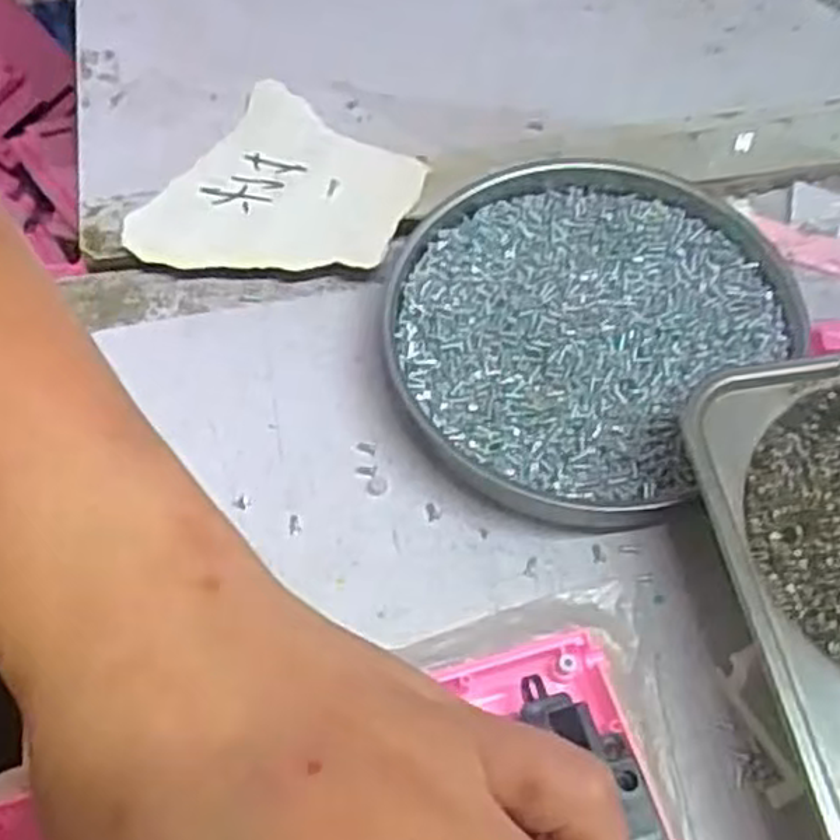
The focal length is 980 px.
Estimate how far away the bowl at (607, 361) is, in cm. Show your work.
Edge pixels: (380, 345), (808, 345)
Real size ≈ 14.7 cm
Size in pixels = 808 - 380 = 428 px
Distance from the camera = focal length × real size / size in pixels = 980 × 14.7 / 428 = 33.7 cm
